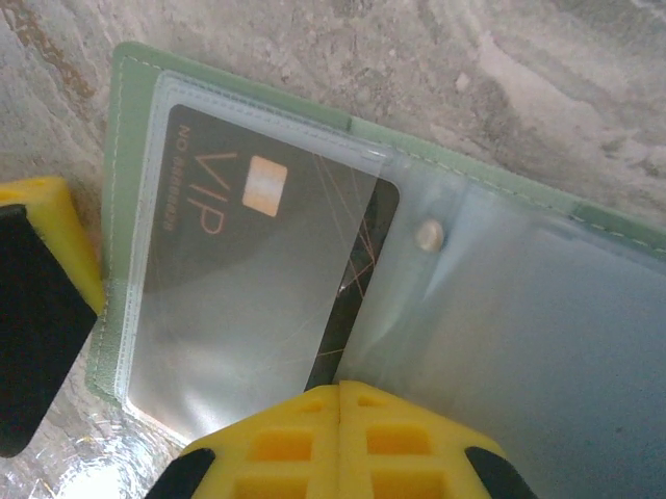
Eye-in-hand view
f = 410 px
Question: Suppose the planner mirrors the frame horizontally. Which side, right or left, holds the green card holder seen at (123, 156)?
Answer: right

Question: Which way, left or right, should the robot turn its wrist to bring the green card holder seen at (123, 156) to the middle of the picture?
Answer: left

